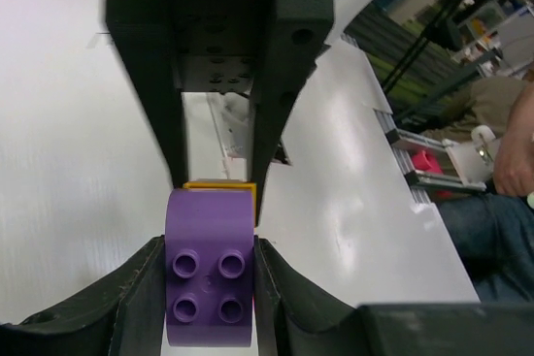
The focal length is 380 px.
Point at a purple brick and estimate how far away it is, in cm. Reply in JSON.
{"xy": [209, 224], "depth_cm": 13.7}
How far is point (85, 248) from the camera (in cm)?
33.7
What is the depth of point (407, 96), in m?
3.518
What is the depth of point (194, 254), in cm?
13.3
